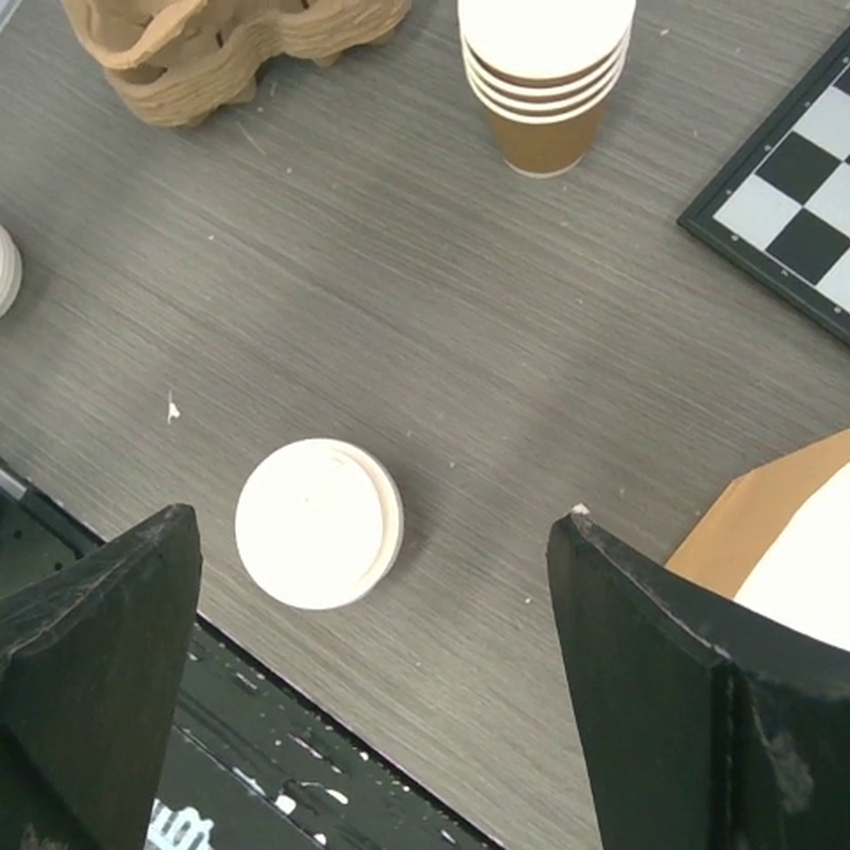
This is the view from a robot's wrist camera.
breadth of the white lid at (321,503) = 87 millimeters
